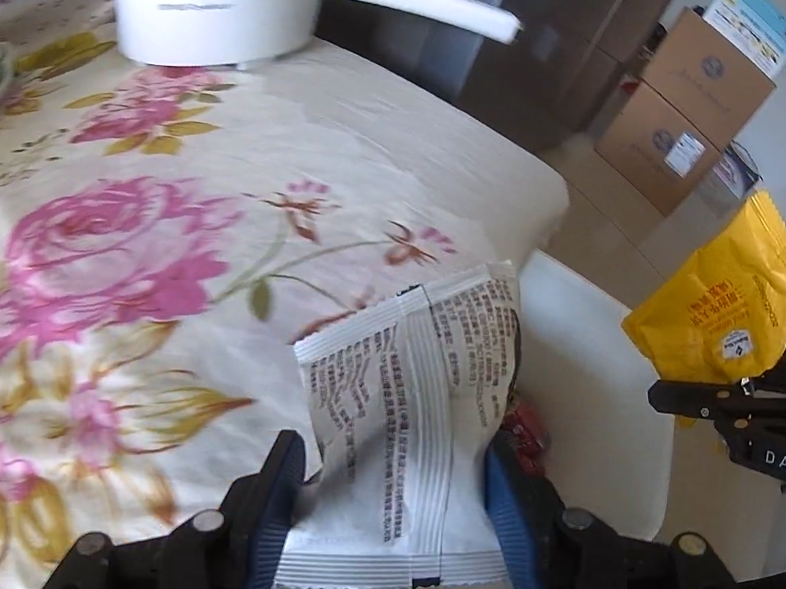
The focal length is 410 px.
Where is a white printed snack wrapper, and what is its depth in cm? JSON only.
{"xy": [406, 383], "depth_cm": 11.2}
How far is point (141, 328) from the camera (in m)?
0.17
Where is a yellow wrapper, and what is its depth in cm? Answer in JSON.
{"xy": [727, 313], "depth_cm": 14.6}
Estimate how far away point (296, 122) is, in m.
0.28
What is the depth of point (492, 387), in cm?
11.5
